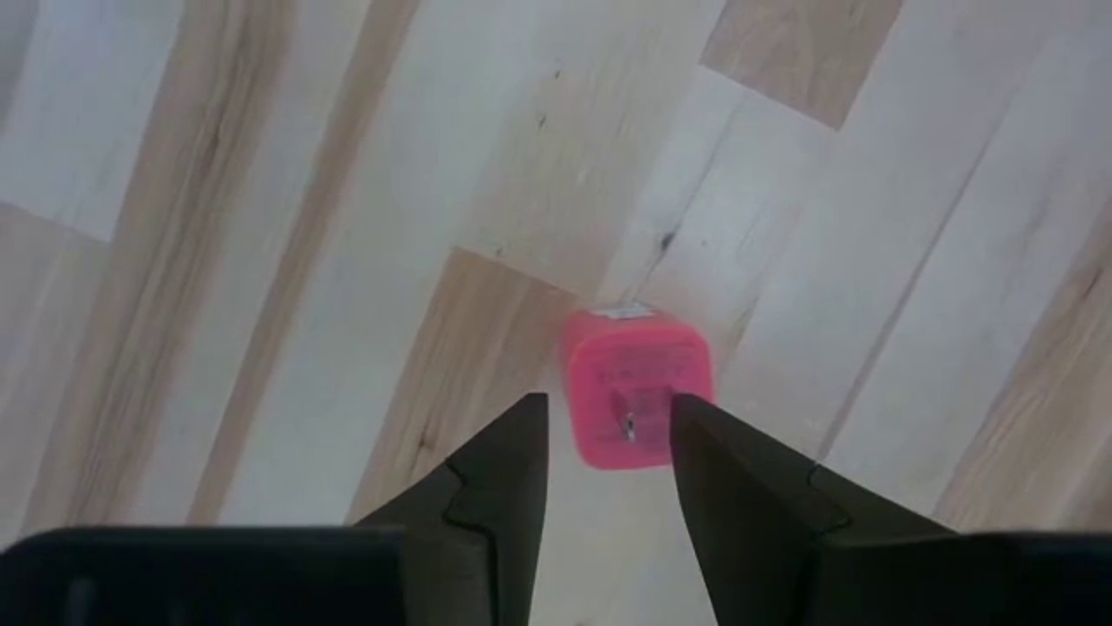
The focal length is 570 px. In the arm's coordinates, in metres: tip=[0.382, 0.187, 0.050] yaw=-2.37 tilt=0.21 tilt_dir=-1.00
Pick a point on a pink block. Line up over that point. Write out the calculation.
Pink block: pixel (635, 353)
Going straight down, the gripper lands at: (601, 382)
Error right in the picture ≈ 0.008 m
Error up in the picture ≈ 0.006 m
Picture right, in the arm's axes = (cos(yaw), sin(yaw)) = (cos(-2.37), sin(-2.37)) = (-0.717, -0.697)
Picture up, in the arm's axes = (-sin(yaw), cos(yaw)) = (0.697, -0.717)
Move = error right × picture right + error up × picture up = 0.008 × (-0.717, -0.697) + 0.006 × (0.697, -0.717) = (-0.002, -0.010) m
Target = tip + move = (0.382, 0.187) + (-0.002, -0.010) = (0.380, 0.177) m
Length of the move = √((-0.002)² + (-0.010)²) = 0.010 m
Lined up already (within 0.02 m)? 0.010 < 0.02, so yes
